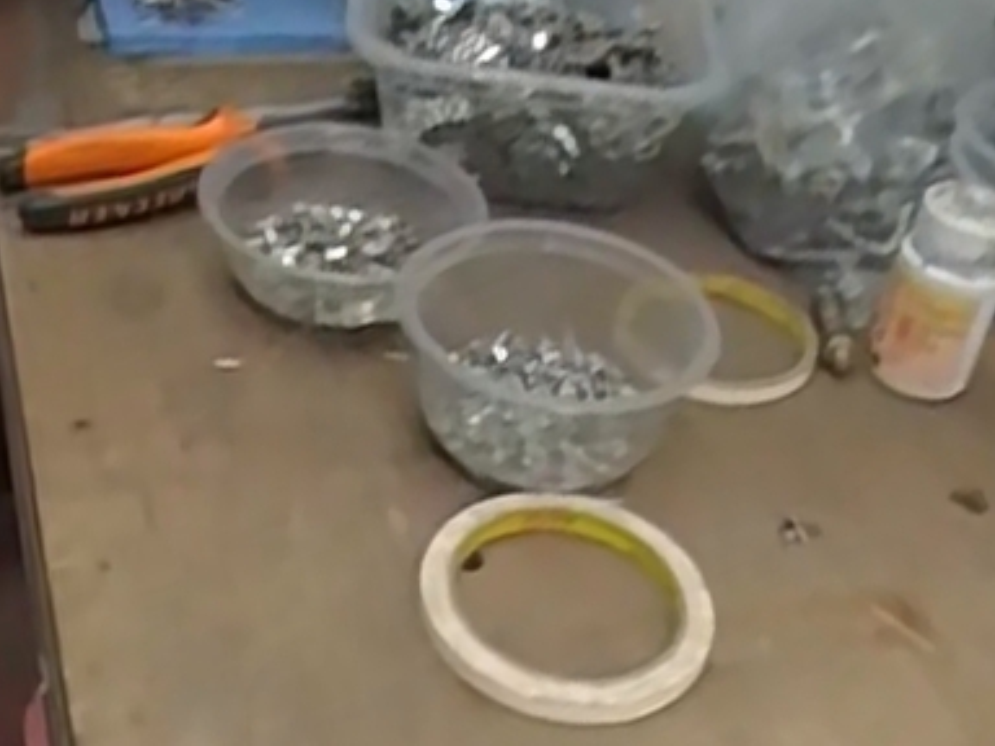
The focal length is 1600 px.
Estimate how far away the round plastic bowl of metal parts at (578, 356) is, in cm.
61.9
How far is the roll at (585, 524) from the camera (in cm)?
53.9
